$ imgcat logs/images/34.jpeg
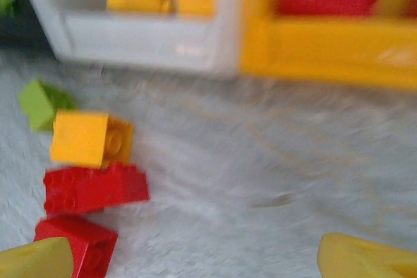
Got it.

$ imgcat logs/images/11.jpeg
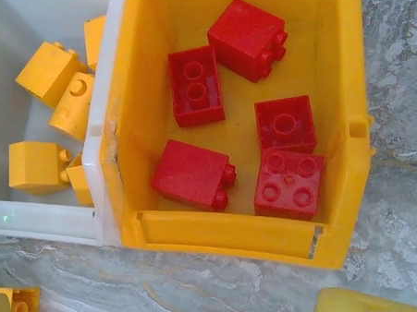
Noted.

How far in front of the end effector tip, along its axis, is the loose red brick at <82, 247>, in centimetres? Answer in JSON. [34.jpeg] {"estimate_cm": 5}
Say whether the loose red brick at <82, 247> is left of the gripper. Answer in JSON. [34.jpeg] {"estimate": true}
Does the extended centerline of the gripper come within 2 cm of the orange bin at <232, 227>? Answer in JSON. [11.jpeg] {"estimate": false}
